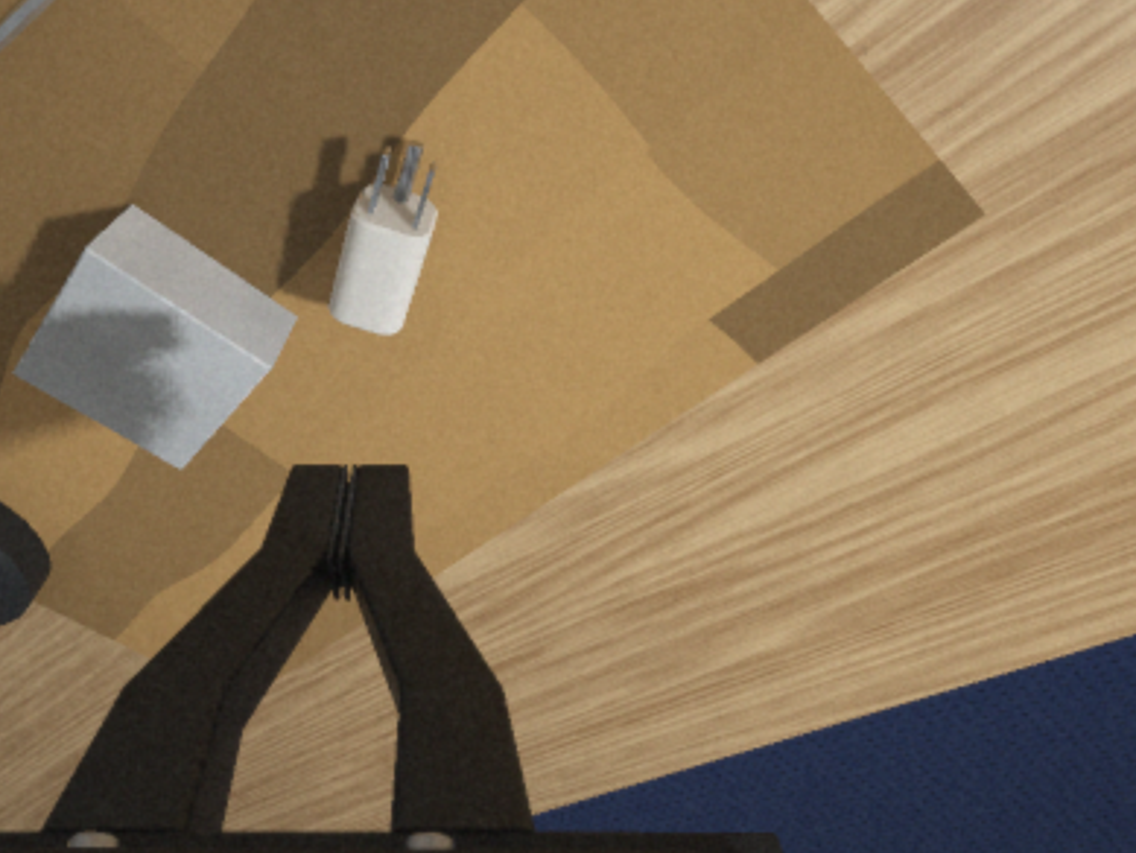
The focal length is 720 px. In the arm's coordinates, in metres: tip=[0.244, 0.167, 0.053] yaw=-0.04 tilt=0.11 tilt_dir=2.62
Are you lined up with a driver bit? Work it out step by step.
Driver bit: pixel (24, 13)
Where the gripper would land: (417, 268)
Gap right in the picture ≈ -0.107 m
Gap up in the picture ≈ 0.060 m
Picture right, in the arm's axes = (cos(yaw), sin(yaw)) = (cos(-0.04), sin(-0.04)) = (0.999, -0.040)
Picture up, in the arm's axes = (-sin(yaw), cos(yaw)) = (0.040, 0.999)
Move = gap right × picture right + gap up × picture up = -0.107 × (0.999, -0.040) + 0.060 × (0.040, 0.999) = (-0.104, 0.064) m
Target = tip + move = (0.244, 0.167) + (-0.104, 0.064) = (0.140, 0.231) m
Distance to move = √((-0.104)² + 0.064²) = 0.122 m
Lined up (within 0.02 m)? 0.122 ≥ 0.02, so no
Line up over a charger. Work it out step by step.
Charger: pixel (384, 249)
Where the gripper would land: (417, 268)
Gap right in the picture ≈ -0.008 m
Gap up in the picture ≈ 0.008 m
Picture right, in the arm's axes = (cos(yaw), sin(yaw)) = (cos(-0.04), sin(-0.04)) = (0.999, -0.040)
Picture up, in the arm's axes = (-sin(yaw), cos(yaw)) = (0.040, 0.999)
Move = gap right × picture right + gap up × picture up = -0.008 × (0.999, -0.040) + 0.008 × (0.040, 0.999) = (-0.008, 0.008) m
Target = tip + move = (0.244, 0.167) + (-0.008, 0.008) = (0.236, 0.175) m
Distance to move = √((-0.008)² + 0.008²) = 0.011 m
Lined up before the move (within 0.02 m)? 0.011 < 0.02, so yes
